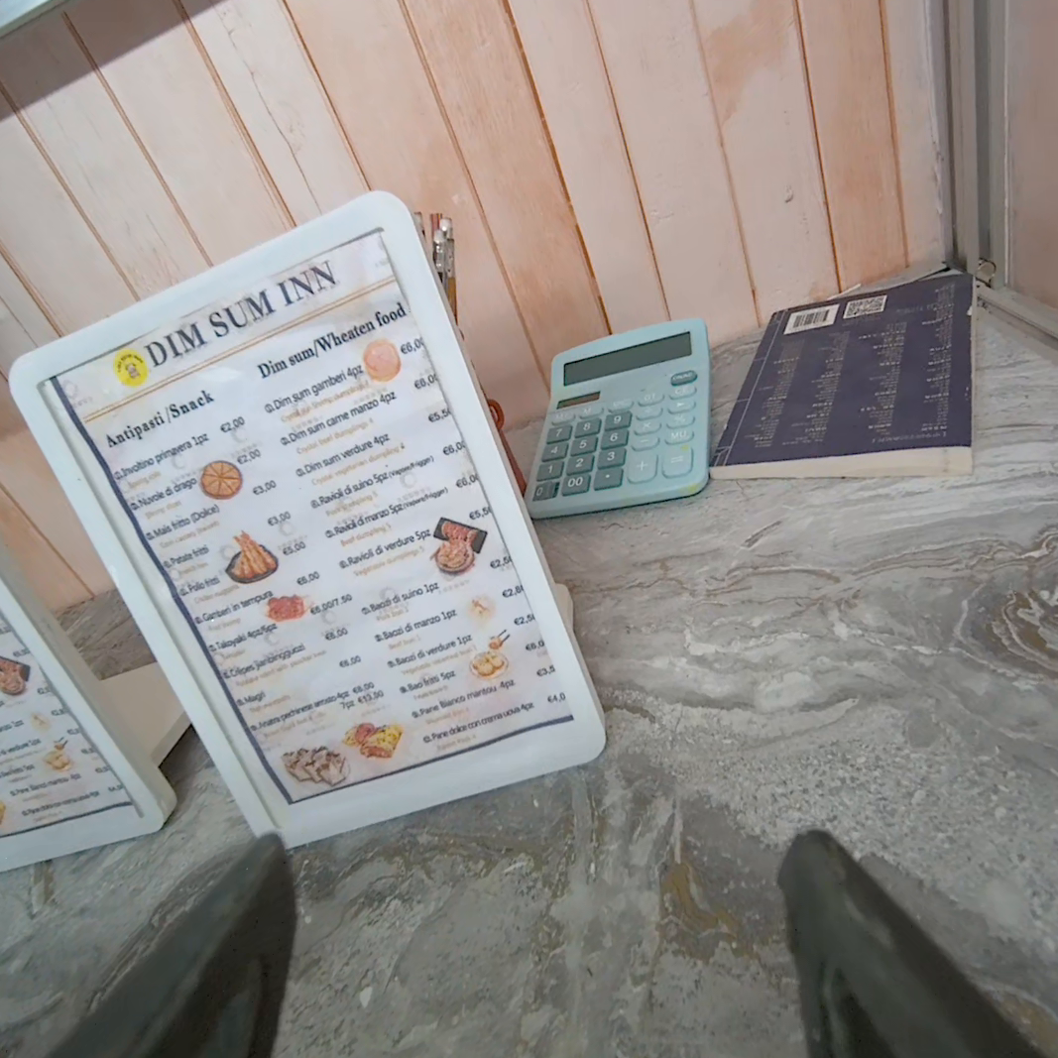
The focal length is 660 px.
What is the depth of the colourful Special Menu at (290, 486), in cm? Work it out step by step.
Actual span ≈ 19.7 cm
Edge pixels: (215, 307), (410, 768)
Apparent span = sqrt((410 - 215)^2 + (768 - 307)^2) = 501 px
Distance from the camera = focal length * actual span / apparent span = 660 * 19.7 / 501 = 26.0 cm
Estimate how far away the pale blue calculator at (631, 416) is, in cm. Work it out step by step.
Actual span ≈ 11.7 cm
Edge pixels: (545, 426), (709, 408)
Apparent span = sqrt((709 - 545)^2 + (426 - 408)^2) = 165 px
Distance from the camera = focal length * actual span / apparent span = 660 * 11.7 / 165 = 46.8 cm
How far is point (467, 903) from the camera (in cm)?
26.0
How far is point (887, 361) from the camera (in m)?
0.402
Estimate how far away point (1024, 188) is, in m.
0.465
